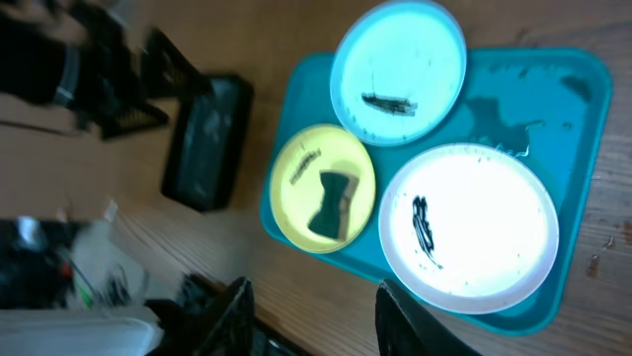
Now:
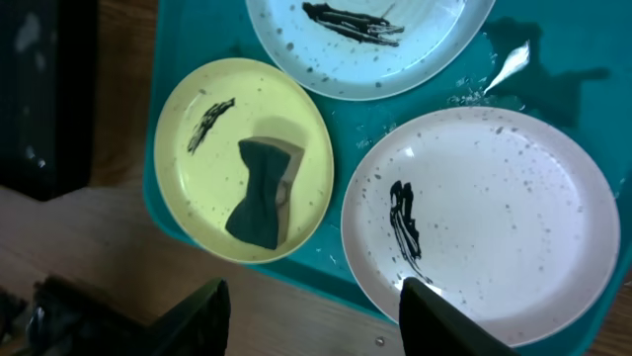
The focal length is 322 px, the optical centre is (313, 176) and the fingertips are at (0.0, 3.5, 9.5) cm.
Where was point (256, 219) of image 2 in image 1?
[326, 218]
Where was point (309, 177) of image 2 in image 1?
[361, 197]
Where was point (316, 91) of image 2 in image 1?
[367, 142]
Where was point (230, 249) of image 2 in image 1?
[308, 243]
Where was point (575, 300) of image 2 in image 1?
[540, 274]
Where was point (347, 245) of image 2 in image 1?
[383, 241]
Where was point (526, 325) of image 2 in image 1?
[510, 296]
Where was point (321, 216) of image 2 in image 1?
[367, 220]
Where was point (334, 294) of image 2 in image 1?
[374, 277]
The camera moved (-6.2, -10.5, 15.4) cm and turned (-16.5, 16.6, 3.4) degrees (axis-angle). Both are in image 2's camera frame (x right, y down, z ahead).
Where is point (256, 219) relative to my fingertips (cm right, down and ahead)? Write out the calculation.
Match in image 1: (326, 218)
Lens distortion: small
With the camera's turn undone = (326, 218) rotated by (16.5, -16.6, -3.4) degrees = (230, 126)
Shift in y = 126 - 219 = -93 px
Pixels from centre = 126 - 176 = -50 px
Depth = (focal length * move down - pixels from centre * move ahead) / shift = (322 * (-10.5) - (-50) * 15.4) / (-93) = (-3381 - (-770)) / (-93) = -2611 / (-93) = 28.1 cm
Right of the camera = (x - centre x) * depth / focal length = (256 - 313) * 28.1 / 322 = -5.0 cm
Down from the camera = (y - centre y) * depth / focal length = (219 - 176) * 28.1 / 322 = 3.8 cm
From the fingertips = (right, down, depth) - fingertips = (-5.0, 3.8, 28.1) - (0.0, 3.5, 9.5) = (-5.0, 0.3, 18.6) cm
Is that point where the fingertips would close? no
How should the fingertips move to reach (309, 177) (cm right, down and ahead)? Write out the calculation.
Match in image 1: (361, 197)
Lens distortion: small
With the camera's turn undone = (361, 197) rotated by (16.5, -16.6, -3.4) degrees = (265, 102)
Shift in y = 102 - 177 = -75 px
Pixels from centre = 102 - 176 = -74 px
Depth = (focal length * move down - pixels from centre * move ahead) / shift = (322 * (-10.5) - (-74) * 15.4) / (-75) = (-3381 - (-1139.6)) / (-75) = -2241.4 / (-75) = 29.9 cm
Right of the camera = (x - centre x) * depth / focal length = (309 - 313) * 29.9 / 322 = -0.4 cm
Down from the camera = (y - centre y) * depth / focal length = (177 - 176) * 29.9 / 322 = 0.1 cm
From the fingertips = (right, down, depth) - fingertips = (-0.4, 0.1, 29.9) - (0.0, 3.5, 9.5) = (-0.4, -3.4, 20.4) cm
Is that point where the fingertips would close? no
